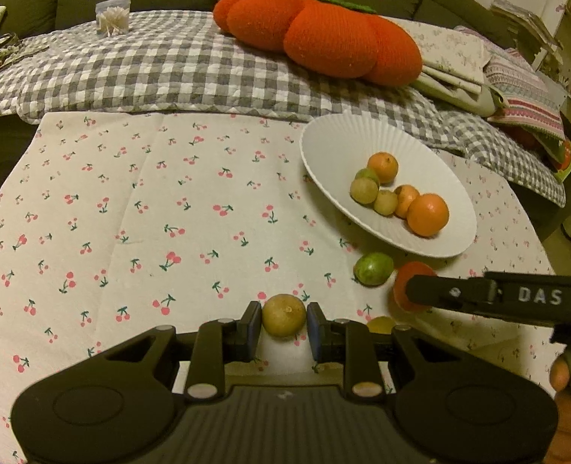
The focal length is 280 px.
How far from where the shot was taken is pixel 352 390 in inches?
2.35

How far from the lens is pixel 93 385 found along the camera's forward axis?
5.0cm

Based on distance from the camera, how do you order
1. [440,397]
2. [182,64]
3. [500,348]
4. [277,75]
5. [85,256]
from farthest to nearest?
1. [277,75]
2. [182,64]
3. [500,348]
4. [85,256]
5. [440,397]

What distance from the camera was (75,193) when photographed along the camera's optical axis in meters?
0.21

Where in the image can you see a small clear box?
[113,14]

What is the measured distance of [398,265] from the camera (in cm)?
24.4

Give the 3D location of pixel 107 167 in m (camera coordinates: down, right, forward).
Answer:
(-0.068, -0.180, 0.239)

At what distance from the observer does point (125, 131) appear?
27.8 centimetres

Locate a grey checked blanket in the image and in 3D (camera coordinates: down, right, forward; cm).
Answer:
(167, 72), at (-20.5, -14.9, 29.3)

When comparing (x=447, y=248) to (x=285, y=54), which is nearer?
(x=447, y=248)

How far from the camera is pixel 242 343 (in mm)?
100

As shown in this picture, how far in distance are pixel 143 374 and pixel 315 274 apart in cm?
16.8

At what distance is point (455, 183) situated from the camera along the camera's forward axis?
0.30m

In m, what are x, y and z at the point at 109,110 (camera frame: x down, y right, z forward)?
(-0.159, -0.226, 0.285)

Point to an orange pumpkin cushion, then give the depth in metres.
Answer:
(325, 34), 0.287 metres

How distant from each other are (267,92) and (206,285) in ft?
0.84

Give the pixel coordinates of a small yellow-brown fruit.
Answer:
(284, 315)

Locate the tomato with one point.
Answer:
(403, 286)

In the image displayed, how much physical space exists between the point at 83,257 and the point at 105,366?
0.531 ft

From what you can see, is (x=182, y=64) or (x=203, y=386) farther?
(x=182, y=64)

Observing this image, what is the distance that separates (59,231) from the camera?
18.3cm

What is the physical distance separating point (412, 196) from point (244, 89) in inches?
9.33
